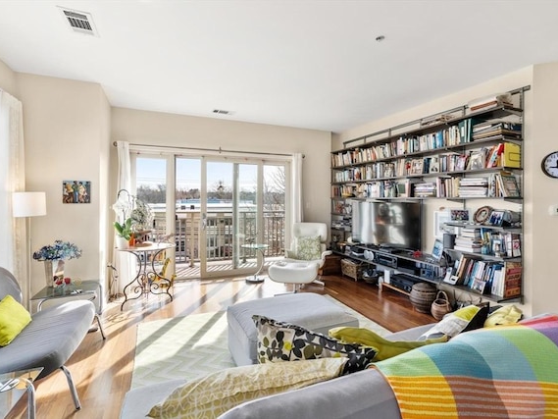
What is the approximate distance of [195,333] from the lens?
9.08 ft

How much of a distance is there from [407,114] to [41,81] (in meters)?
4.41

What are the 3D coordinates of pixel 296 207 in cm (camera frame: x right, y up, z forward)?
(31, 3, 503)

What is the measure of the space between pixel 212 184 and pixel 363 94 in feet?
8.84

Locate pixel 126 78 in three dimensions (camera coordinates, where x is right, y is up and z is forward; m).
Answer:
(-1.63, 1.41, 3.11)

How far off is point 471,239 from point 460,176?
76cm

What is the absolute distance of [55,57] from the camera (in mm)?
2675

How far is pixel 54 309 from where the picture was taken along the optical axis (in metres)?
2.26

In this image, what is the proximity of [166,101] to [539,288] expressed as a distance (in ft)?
15.3

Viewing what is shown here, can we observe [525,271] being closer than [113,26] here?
No

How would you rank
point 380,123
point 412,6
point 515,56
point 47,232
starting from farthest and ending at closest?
point 380,123 > point 47,232 > point 515,56 > point 412,6

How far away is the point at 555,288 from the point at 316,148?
12.4ft

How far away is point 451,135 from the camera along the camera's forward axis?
3.18m

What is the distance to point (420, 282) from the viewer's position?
3.62m

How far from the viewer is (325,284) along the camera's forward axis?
4.42 metres

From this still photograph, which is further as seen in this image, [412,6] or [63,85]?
[63,85]

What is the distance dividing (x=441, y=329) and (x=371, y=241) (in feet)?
10.1

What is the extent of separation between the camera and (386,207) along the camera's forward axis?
13.4 ft

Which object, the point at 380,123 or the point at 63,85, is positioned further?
the point at 380,123

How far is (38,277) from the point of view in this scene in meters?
3.11

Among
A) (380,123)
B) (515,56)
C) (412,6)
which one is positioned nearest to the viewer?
(412,6)

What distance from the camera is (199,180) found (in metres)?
4.70

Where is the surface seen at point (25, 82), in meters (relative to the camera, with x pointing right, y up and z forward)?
(-2.61, 1.30, 3.01)
